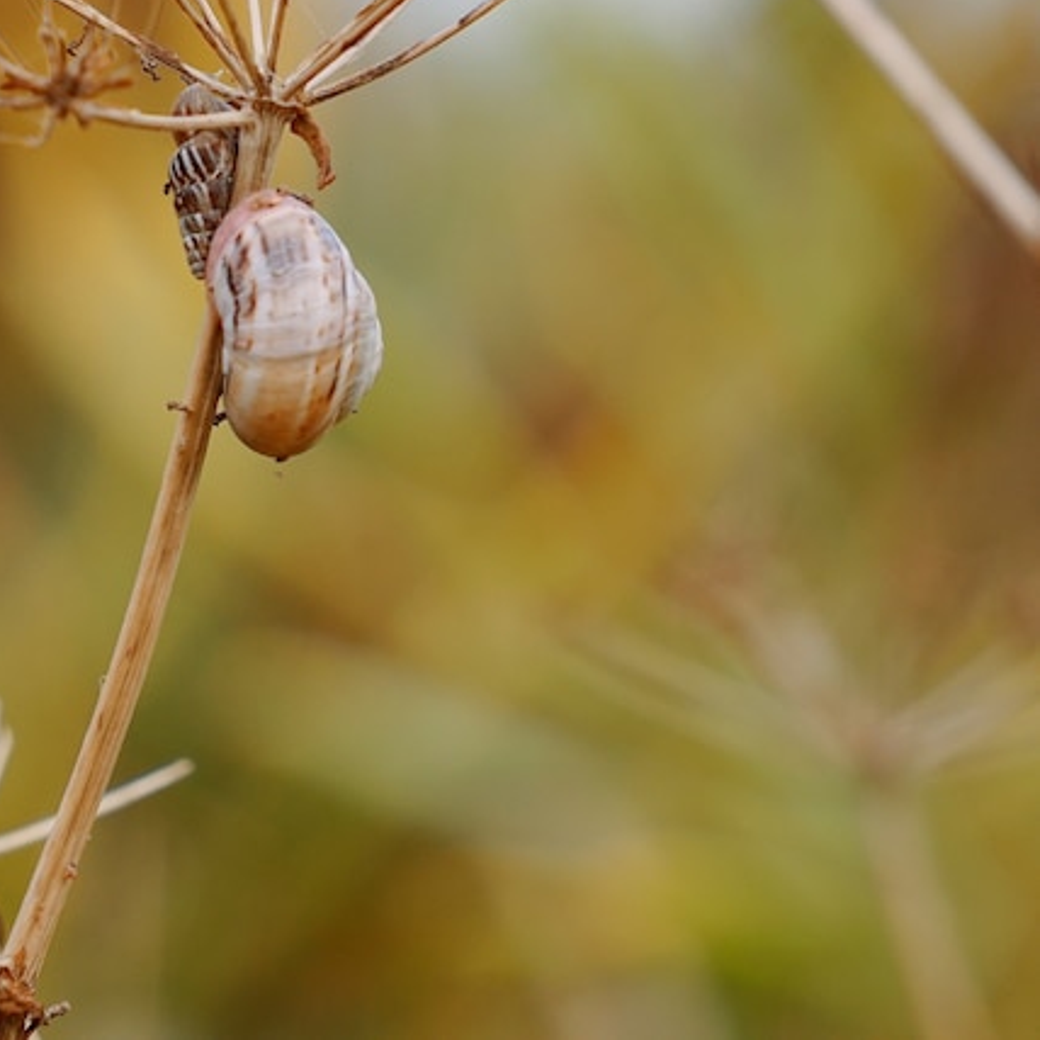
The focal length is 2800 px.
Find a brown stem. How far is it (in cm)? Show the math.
Position in the image: (122, 669)
Opposite edges: (6, 1033), (283, 122)
Apparent span = √((283 - 6)² + (1033 - 122)²) = 952 px
True span ≈ 5.9 cm
Depth = focal length × true span / apparent span = 2800 × 5.9 / 952 = 17.4 cm
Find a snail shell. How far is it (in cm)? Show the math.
Position in the image: (290, 324)
Opposite edges: (273, 190), (304, 448)
Apparent span = √((304 - 273)² + (448 - 190)²) = 260 px
True span ≈ 1.7 cm
Depth = focal length × true span / apparent span = 2800 × 1.7 / 260 = 18.3 cm
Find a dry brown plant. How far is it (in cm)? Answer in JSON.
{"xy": [229, 27], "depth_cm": 19.2}
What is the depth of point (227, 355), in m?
0.185
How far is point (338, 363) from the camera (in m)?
0.187
